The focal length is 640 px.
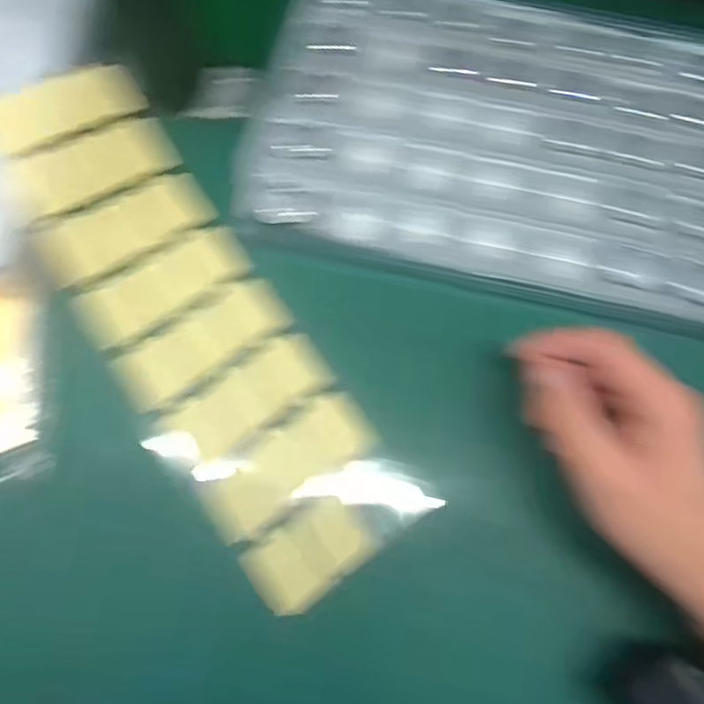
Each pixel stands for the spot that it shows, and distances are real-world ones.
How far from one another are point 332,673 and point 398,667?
4.4cm

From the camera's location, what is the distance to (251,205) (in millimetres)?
382

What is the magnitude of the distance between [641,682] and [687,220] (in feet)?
0.827

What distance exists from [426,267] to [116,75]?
228 millimetres

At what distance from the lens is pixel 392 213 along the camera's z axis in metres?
0.386

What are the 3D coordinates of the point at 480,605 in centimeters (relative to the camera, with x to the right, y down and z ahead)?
(7.7, 14.8, 42.0)

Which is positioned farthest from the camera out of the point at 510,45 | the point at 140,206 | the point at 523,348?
the point at 510,45

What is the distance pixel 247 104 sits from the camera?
39.9 centimetres

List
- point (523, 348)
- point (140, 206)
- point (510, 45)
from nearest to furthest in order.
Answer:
point (523, 348) → point (140, 206) → point (510, 45)

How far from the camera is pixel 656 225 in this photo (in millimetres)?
393

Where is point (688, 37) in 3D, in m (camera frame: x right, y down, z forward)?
(0.243, -0.228, 0.433)

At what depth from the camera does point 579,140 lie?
15.96 inches

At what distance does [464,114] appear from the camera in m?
0.402

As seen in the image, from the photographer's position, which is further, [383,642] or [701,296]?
[383,642]

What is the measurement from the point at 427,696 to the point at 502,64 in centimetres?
41.2

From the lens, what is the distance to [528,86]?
0.412 meters

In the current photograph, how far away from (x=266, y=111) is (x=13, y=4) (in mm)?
209

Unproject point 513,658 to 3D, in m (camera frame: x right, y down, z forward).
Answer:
(0.093, 0.172, 0.407)

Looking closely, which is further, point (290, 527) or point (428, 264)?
point (428, 264)

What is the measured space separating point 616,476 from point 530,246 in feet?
0.474

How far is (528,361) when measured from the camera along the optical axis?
0.333 m

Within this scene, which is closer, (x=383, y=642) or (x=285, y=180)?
(x=285, y=180)

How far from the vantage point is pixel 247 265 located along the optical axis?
38.2cm
